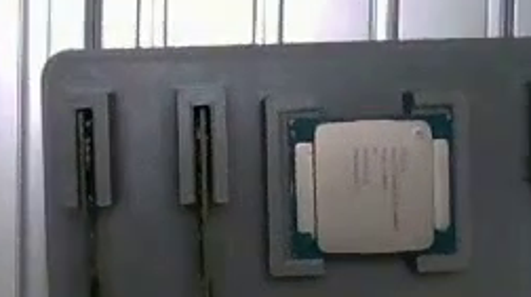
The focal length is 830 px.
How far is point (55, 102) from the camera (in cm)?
27.6
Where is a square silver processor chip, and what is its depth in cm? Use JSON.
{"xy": [371, 163], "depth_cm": 26.1}
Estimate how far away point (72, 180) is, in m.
0.25
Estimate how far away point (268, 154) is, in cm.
26.5
